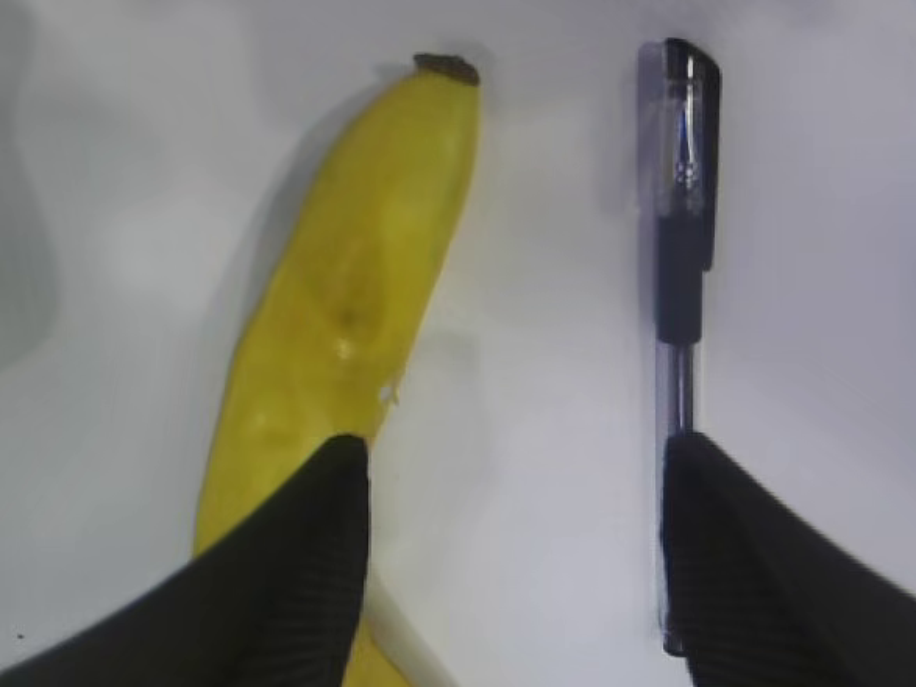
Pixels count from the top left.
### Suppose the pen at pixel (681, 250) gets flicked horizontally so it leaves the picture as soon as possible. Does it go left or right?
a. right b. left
a.

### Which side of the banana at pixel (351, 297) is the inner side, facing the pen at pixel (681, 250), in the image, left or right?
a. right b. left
a.

